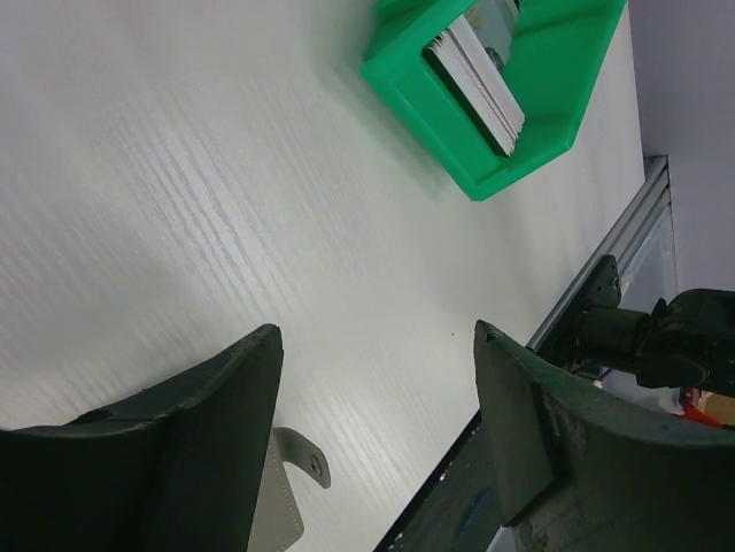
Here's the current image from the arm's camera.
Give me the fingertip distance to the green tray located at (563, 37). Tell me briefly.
It measures 0.281m.

